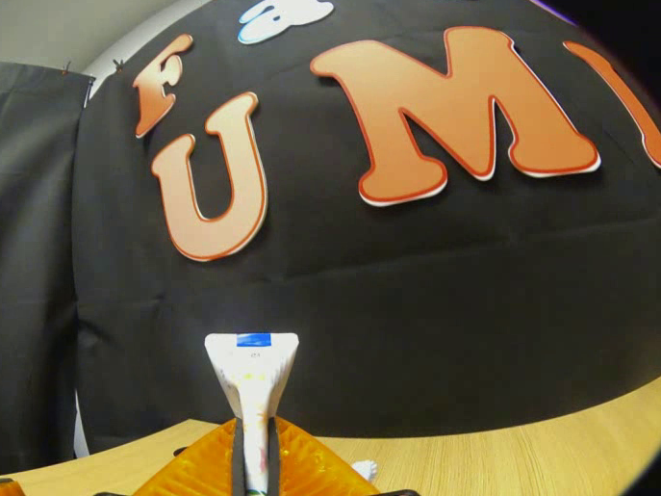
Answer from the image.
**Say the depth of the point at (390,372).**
15.6 inches.

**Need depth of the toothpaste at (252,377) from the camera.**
5.3 inches.

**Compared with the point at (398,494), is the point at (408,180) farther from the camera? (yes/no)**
Yes.

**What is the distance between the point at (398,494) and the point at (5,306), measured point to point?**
33.7 inches.

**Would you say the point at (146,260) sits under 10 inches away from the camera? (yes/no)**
No.

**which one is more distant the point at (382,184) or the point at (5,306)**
The point at (5,306).

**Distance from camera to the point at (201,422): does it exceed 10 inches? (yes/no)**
Yes.

